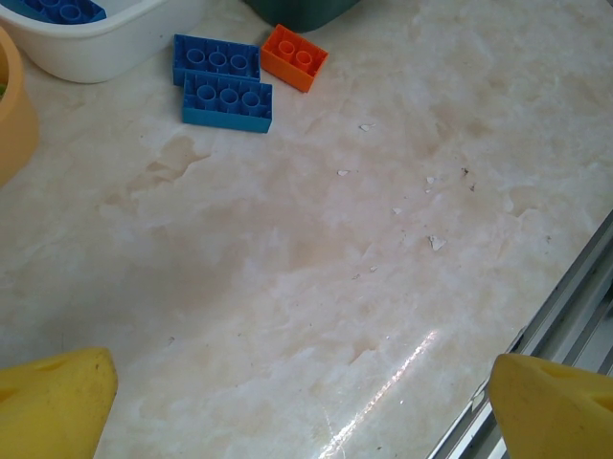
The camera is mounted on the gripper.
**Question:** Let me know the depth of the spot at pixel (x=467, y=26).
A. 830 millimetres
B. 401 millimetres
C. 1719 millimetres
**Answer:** B

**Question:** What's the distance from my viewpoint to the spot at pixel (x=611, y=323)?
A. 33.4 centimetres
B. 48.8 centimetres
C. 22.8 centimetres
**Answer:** A

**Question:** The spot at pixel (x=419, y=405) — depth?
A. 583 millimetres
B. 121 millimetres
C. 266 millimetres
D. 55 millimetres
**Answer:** C

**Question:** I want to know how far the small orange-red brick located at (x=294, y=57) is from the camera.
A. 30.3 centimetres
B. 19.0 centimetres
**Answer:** A

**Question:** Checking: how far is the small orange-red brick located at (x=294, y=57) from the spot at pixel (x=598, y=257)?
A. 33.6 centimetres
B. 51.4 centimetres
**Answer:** A

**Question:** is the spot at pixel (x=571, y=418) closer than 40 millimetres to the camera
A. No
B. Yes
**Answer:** A

